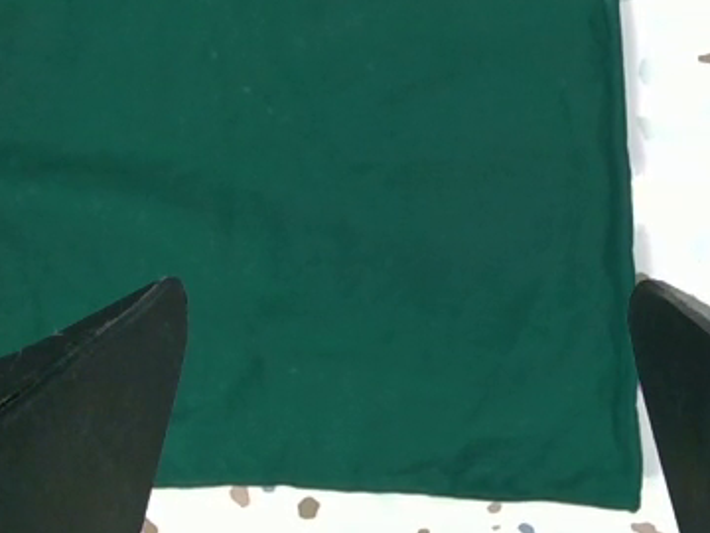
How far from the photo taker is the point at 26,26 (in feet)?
1.236

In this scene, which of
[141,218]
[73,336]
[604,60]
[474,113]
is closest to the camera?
[73,336]

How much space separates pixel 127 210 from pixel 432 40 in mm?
175

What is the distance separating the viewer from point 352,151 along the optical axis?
1.176ft

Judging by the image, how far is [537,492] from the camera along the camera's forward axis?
0.392 metres

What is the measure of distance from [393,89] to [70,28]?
15.9 cm

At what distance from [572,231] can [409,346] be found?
98 mm

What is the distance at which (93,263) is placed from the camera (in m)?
0.412

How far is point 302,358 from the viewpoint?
40.3cm

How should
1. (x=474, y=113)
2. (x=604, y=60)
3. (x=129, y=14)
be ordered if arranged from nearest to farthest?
(x=604, y=60)
(x=474, y=113)
(x=129, y=14)

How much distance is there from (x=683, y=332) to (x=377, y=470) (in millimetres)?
313

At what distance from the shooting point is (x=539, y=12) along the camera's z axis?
12.50 inches

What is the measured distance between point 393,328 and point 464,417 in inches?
2.28

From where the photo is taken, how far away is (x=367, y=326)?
1.270 ft

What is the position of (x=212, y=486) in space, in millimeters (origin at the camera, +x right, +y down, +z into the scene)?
(-78, 120, 444)

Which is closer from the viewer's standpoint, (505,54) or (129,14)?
(505,54)

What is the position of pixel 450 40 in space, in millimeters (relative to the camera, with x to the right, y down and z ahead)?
(42, -99, 331)

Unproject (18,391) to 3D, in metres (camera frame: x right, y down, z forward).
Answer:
(-0.039, 0.014, 0.095)

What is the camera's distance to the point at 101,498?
0.117 m

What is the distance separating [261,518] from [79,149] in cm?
22.4

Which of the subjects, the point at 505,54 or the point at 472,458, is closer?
the point at 505,54

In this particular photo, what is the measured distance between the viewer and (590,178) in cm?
33.6

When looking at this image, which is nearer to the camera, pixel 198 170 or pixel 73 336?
pixel 73 336
